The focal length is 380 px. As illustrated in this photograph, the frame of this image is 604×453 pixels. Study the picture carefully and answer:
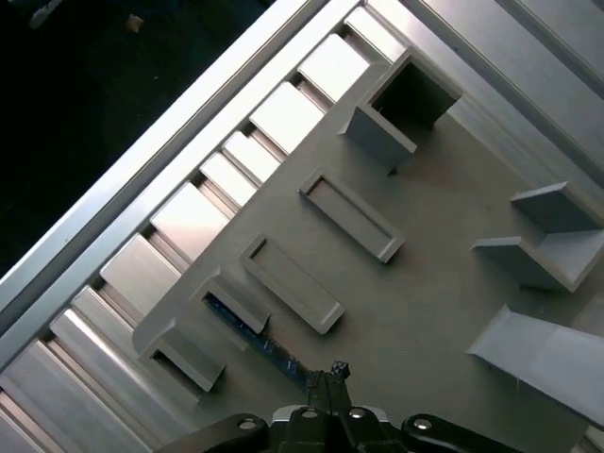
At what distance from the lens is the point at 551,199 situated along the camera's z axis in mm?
176

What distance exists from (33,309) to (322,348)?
0.159m

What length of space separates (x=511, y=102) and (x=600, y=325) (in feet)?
0.421

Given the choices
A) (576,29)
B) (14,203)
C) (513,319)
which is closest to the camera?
(513,319)

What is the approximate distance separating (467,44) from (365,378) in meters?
0.197

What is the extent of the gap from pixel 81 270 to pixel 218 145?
102 millimetres

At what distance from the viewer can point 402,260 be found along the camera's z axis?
7.87 inches

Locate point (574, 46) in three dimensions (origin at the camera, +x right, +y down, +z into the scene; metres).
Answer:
(0.159, -0.107, 0.215)

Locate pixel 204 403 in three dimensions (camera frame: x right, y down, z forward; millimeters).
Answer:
(-51, 91, 197)

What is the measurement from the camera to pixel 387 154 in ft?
0.604

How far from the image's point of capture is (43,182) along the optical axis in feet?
3.261

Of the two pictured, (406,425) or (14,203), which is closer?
(406,425)

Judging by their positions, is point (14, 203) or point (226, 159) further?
point (14, 203)

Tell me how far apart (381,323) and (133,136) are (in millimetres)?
990

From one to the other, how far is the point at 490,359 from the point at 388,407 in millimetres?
58

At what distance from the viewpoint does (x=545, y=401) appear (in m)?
0.199

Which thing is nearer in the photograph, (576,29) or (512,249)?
(512,249)

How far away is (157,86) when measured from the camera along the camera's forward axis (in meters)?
1.013

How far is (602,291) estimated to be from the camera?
0.202 metres

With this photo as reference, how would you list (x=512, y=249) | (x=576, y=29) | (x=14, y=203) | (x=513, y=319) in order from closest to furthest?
(x=512, y=249) < (x=513, y=319) < (x=576, y=29) < (x=14, y=203)

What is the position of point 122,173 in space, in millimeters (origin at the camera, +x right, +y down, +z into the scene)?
(-99, -32, 207)

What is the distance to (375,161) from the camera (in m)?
0.203

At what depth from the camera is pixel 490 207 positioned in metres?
0.202
